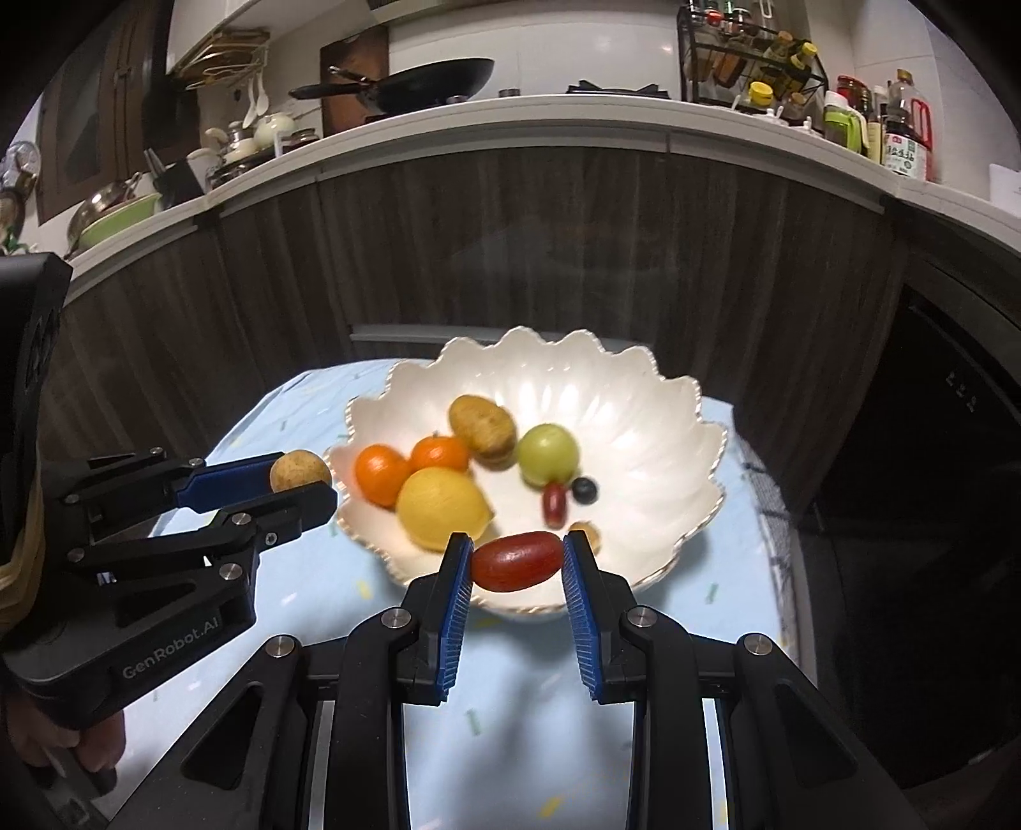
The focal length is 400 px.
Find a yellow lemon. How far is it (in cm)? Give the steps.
Position in the image: (441, 502)
Endpoints: (404, 529), (478, 487)
Size in the image = √((478 - 404)² + (529 - 487)²) = 85 px
Real size ≈ 5.5 cm
Distance = focal length · real size / size in the image = 400 · 5.5 / 85 = 25.9 cm
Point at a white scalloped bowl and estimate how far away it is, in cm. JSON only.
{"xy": [650, 453], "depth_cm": 30.4}
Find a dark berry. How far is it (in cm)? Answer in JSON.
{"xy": [582, 488], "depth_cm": 28.5}
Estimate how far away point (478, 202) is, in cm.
51.4
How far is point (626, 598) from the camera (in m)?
0.088
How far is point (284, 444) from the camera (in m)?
0.365
